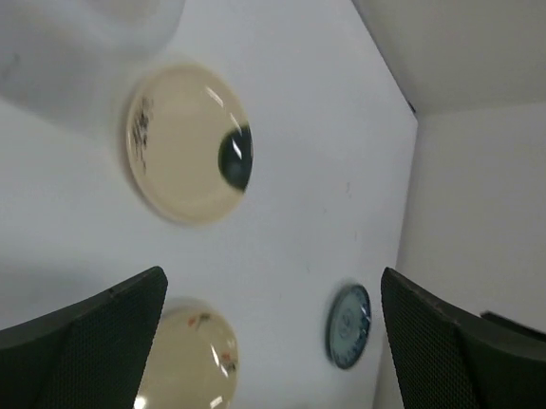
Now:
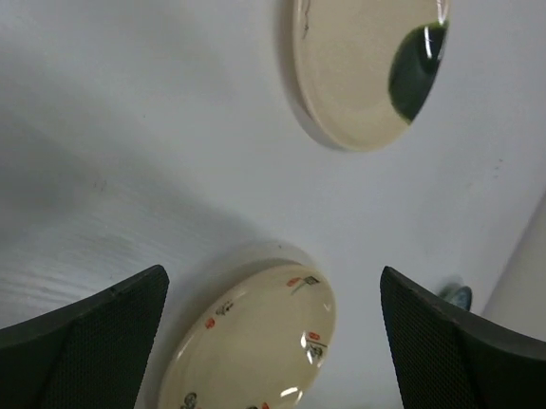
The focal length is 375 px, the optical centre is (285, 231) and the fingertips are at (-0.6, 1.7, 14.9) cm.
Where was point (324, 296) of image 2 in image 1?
[221, 325]
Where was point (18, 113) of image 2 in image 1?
out of view
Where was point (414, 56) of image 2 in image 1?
[231, 156]
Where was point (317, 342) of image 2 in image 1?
[229, 359]
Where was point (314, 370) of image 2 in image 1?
[233, 381]
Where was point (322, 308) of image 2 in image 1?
[223, 335]
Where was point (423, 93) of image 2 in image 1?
[247, 172]
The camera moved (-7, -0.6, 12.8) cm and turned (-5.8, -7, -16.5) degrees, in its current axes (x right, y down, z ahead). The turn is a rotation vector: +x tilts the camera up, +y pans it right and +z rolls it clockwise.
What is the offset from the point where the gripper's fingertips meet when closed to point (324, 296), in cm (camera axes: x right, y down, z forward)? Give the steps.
In image 1: (221, 325)
Lens distortion: small
Without the rotation = (221, 325) rotated by (5.8, 7, 16.5) degrees = (250, 270)
Parallax in x = 250 - 324 = -74 px
Pixels from centre = 250 - 285 = -35 px
Depth = (focal length * move right - pixels from centre * move ahead) / parallax = (375 * (-7) - (-35) * 12.8) / (-74) = (-2625 - (-448)) / (-74) = -2177 / (-74) = 29.4 cm
Right of the camera = (x - centre x) * depth / focal length = (324 - 285) * 29.4 / 375 = 3.1 cm
Down from the camera = (y - centre y) * depth / focal length = (296 - 231) * 29.4 / 375 = 5.1 cm
From the fingertips = (right, down, depth) - fingertips = (3.1, 5.1, 29.4) - (-0.6, 1.7, 14.9) = (3.7, 3.4, 14.5) cm
If I closed now, would that point be between the fingertips? no
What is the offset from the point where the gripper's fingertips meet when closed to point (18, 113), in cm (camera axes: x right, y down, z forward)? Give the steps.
In image 1: out of view, so can't triangulate
Depth by eye ≈ 13.3 cm
Right of the camera ≈ -9.6 cm
Down from the camera ≈ -4.3 cm
From the fingertips = (right, down, depth) - fingertips = (-9.6, -4.3, 13.3) - (-0.6, 1.7, 14.9) = (-9.0, -6.0, -1.6) cm
If I closed now, would that point be between the fingertips? no
